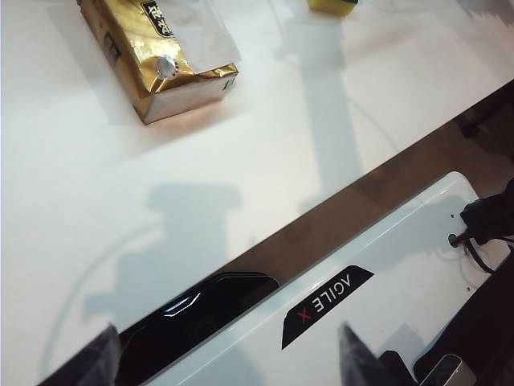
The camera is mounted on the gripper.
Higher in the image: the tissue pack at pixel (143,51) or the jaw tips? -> The tissue pack at pixel (143,51).
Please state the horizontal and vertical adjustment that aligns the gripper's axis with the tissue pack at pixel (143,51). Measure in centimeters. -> Left 10.4 cm / up 3.1 cm.
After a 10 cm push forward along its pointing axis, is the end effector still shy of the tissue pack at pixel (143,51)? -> Yes.
